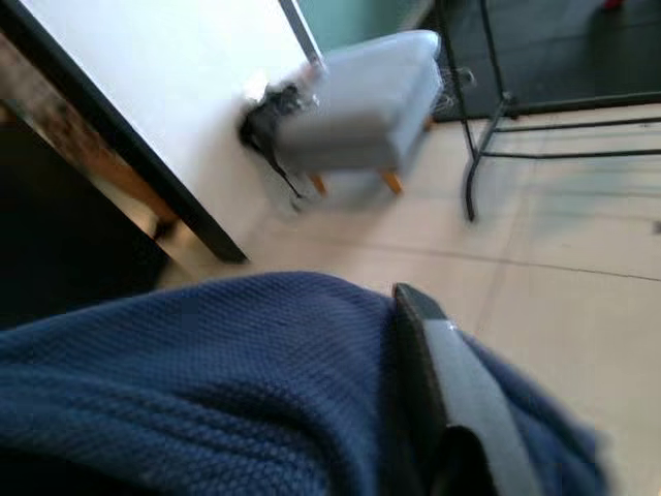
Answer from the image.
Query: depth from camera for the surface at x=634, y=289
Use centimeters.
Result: 87.0 cm
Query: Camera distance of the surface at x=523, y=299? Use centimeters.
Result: 95.9 cm
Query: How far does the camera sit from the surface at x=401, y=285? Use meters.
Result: 0.110 m
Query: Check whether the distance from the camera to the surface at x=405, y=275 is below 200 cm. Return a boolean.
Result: true
